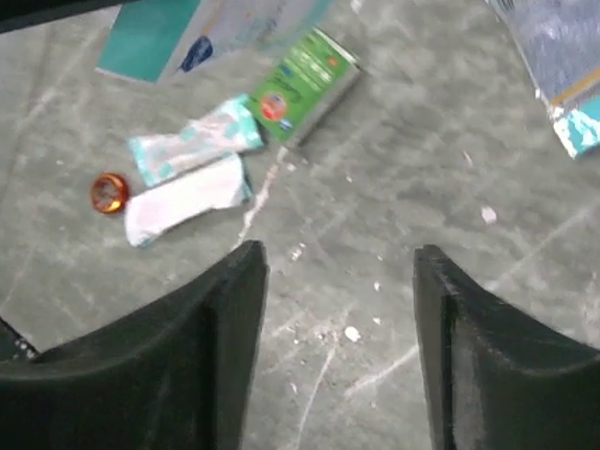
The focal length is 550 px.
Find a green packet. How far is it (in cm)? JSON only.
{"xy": [317, 72], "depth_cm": 28.5}
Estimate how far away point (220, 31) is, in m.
0.179
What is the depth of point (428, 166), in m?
0.283
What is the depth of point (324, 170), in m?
0.303
